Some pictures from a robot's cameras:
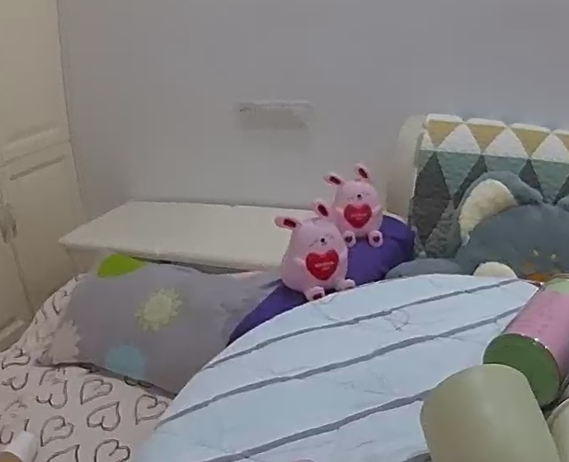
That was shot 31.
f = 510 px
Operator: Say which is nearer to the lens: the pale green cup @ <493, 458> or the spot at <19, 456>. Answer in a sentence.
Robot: The pale green cup @ <493, 458> is closer to the camera.
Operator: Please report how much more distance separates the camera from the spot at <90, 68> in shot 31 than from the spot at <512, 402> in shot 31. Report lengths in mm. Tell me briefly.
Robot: Just about 1547 millimetres.
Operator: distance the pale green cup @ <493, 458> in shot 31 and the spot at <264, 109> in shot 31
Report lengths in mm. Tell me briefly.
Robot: Close to 1403 millimetres.
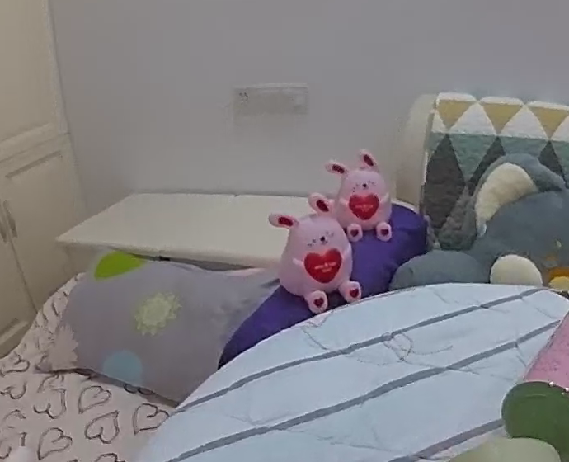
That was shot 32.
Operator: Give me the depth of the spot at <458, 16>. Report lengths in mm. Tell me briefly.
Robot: Roughly 1094 millimetres.
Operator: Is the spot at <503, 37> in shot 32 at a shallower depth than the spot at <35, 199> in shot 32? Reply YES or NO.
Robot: YES
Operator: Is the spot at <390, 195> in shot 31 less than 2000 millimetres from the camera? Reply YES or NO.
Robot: YES
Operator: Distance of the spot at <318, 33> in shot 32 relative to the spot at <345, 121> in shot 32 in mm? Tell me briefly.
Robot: approx 255 millimetres
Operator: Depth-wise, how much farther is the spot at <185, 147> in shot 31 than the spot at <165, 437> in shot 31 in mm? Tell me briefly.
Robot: 1373 millimetres, approximately.
